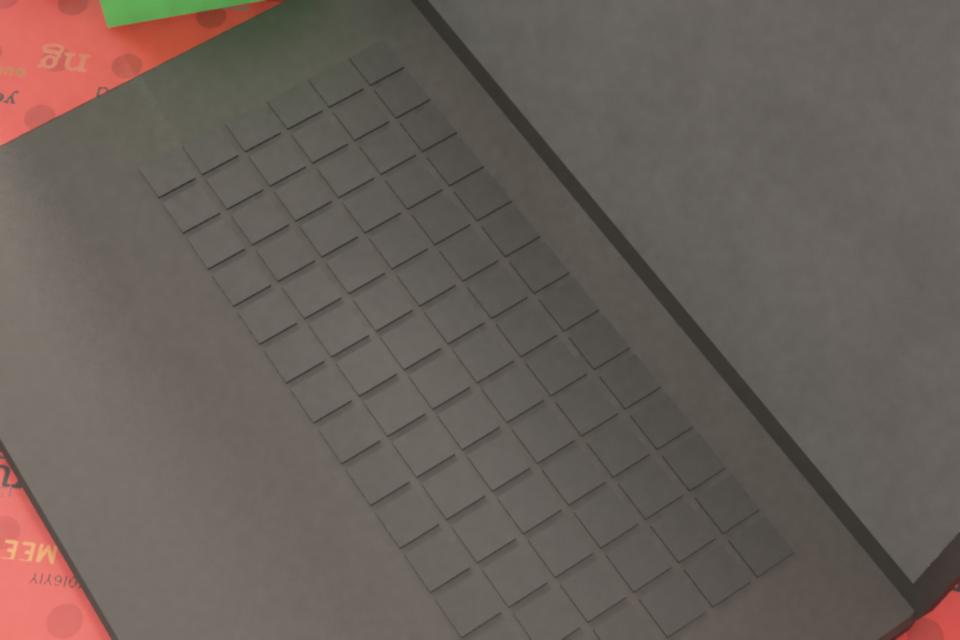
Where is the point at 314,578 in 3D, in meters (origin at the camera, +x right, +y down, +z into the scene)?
(-0.056, 0.088, 0.587)

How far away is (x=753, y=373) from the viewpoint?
1.994 ft

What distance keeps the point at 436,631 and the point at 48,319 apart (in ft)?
0.612

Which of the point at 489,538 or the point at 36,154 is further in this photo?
the point at 36,154

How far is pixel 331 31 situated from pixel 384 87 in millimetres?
36

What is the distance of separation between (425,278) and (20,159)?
0.166 metres

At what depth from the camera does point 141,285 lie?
64.2 cm

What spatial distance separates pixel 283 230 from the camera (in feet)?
2.145

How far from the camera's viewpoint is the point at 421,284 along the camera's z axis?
2.103 feet

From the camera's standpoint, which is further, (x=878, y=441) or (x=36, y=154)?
(x=36, y=154)

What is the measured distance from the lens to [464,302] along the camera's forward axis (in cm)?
63.7

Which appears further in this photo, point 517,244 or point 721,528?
point 517,244

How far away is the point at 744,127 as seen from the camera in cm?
57.0

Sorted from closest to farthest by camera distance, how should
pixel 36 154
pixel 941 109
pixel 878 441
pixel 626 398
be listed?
pixel 941 109 → pixel 878 441 → pixel 626 398 → pixel 36 154

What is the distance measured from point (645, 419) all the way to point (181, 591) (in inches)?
6.76

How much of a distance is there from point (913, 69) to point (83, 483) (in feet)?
1.020

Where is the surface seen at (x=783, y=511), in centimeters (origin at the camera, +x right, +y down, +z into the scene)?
(10.5, 6.6, 59.9)

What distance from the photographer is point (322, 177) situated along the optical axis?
665 mm

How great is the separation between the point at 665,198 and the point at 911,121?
12.2 cm

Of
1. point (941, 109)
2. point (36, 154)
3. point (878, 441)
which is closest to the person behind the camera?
point (941, 109)

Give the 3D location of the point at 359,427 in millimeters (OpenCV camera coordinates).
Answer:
(-43, 38, 613)

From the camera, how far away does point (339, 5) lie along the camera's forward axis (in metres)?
0.705

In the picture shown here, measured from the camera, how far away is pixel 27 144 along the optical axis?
0.673 metres
